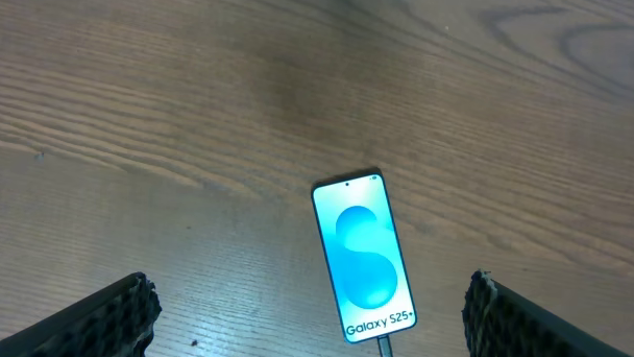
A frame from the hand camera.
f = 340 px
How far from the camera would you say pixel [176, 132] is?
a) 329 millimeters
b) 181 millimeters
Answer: a)
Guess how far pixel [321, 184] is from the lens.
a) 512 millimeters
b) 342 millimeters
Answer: b)
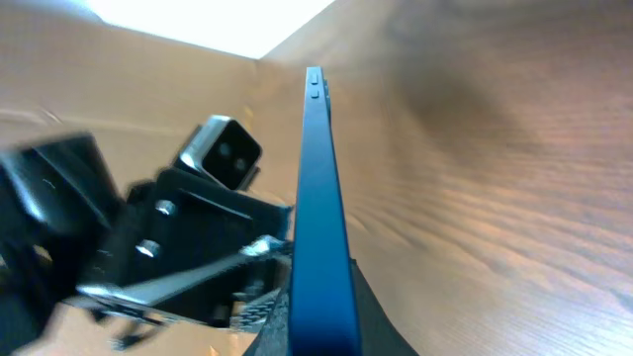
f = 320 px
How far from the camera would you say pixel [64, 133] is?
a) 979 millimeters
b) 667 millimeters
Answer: b)
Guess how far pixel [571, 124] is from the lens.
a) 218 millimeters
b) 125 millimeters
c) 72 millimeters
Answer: a)
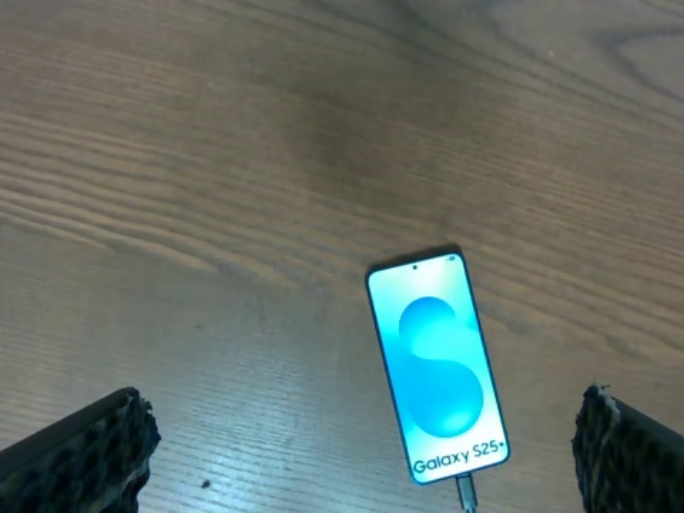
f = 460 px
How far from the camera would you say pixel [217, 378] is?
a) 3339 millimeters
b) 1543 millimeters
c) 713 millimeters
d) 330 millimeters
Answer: d)
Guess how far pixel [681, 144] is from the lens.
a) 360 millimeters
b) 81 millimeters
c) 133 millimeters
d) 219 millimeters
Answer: a)
